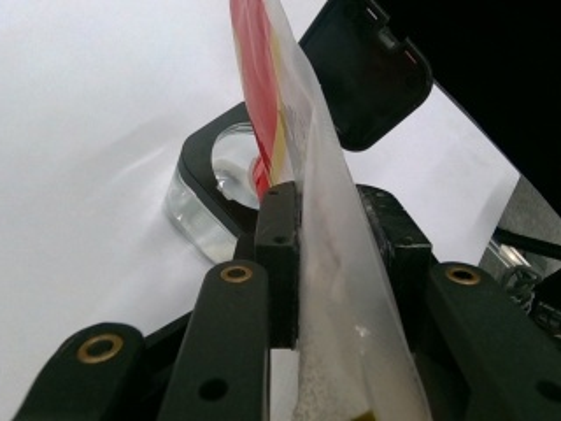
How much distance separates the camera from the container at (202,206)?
218 millimetres

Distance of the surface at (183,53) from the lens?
326 millimetres

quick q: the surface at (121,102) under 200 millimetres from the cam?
no

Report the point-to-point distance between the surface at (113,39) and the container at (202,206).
183 millimetres

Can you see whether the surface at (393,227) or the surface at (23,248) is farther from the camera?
the surface at (23,248)

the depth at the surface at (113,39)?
305 millimetres

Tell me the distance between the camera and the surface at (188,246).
274 millimetres

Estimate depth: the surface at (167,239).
270 millimetres

